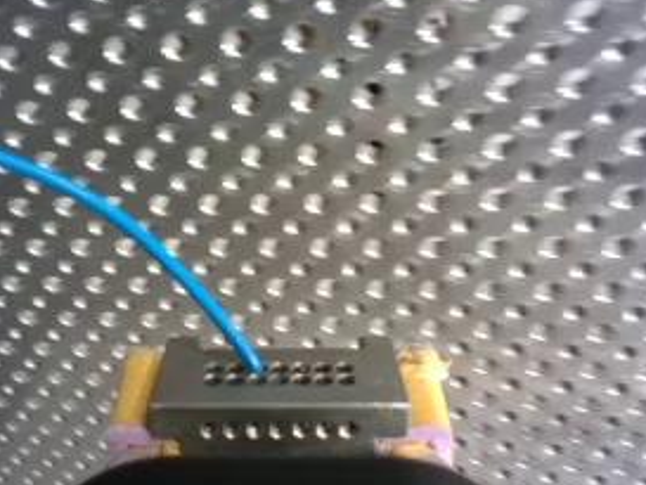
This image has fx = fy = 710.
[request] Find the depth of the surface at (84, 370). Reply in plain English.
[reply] In this image, the depth of the surface at (84, 370) is roughly 0.330 metres.
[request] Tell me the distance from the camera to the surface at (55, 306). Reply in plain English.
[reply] The camera sees the surface at (55, 306) at a depth of 0.306 metres.
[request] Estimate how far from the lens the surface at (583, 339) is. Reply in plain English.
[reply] The surface at (583, 339) lies at roughly 0.274 metres from the camera.
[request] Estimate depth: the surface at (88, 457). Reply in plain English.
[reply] The distance from the camera to the surface at (88, 457) comes out to 0.373 metres.
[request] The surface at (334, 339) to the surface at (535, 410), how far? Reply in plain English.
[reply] The estimated distance from the surface at (535, 410) to the surface at (334, 339) is 0.088 metres.
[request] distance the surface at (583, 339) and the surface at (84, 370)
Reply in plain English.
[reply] A string stretched from the surface at (583, 339) to the surface at (84, 370) would measure 0.220 metres.
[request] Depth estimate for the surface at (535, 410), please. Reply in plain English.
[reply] The surface at (535, 410) sits 0.301 metres from the camera.
